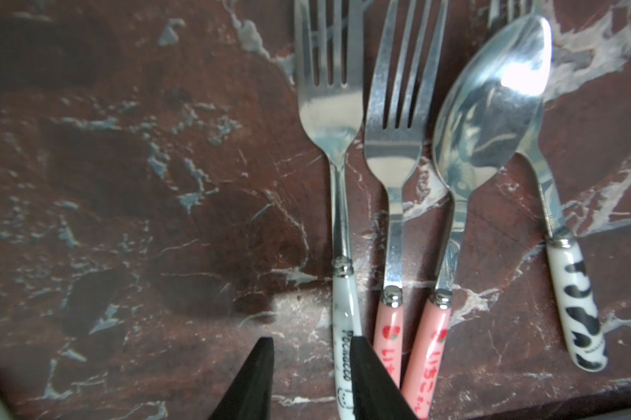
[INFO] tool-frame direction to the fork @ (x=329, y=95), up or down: up
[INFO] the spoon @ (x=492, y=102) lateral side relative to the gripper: right
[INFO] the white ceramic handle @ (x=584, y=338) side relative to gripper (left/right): right
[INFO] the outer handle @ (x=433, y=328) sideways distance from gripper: right by 0.054 m
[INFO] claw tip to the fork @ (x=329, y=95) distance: 0.089 m
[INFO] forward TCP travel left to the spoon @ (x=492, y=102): 0.024 m
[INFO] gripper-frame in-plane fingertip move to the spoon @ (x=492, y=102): right by 0.060 m; up by 0.083 m
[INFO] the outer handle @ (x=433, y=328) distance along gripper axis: 0.010 m
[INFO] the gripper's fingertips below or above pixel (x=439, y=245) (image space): below
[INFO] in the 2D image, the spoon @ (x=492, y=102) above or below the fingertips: above
